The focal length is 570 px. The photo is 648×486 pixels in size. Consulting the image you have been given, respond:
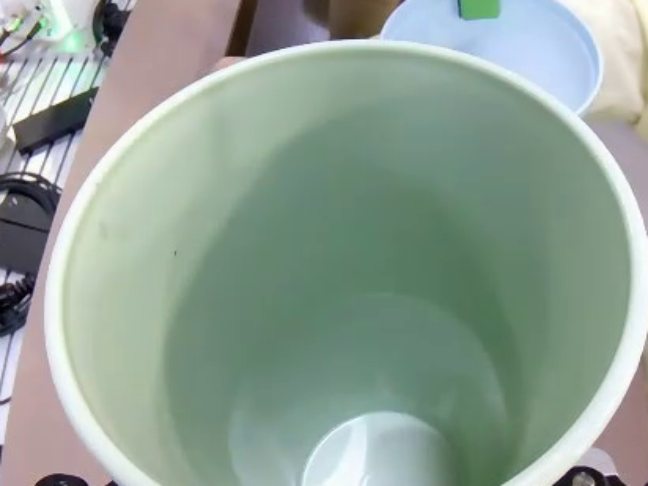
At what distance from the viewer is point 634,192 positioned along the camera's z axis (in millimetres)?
1752

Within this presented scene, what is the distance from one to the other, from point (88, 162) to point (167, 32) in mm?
220

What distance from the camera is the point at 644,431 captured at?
0.456m

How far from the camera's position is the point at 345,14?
0.562 m

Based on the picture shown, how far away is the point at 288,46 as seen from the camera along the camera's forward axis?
67.3cm

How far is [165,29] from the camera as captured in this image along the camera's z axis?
0.691m

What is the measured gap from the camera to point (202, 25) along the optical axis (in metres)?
0.695

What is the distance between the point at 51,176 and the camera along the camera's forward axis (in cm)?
74.2

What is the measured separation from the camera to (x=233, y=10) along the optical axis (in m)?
0.713

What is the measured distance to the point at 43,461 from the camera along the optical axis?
427mm

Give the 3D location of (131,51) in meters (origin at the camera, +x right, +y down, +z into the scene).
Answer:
(-0.247, -0.241, 0.669)

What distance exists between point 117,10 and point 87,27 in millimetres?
59

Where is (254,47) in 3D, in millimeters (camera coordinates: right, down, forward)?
(-88, -238, 670)

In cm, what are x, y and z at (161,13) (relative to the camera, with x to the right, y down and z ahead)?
(-22.3, -30.7, 70.7)
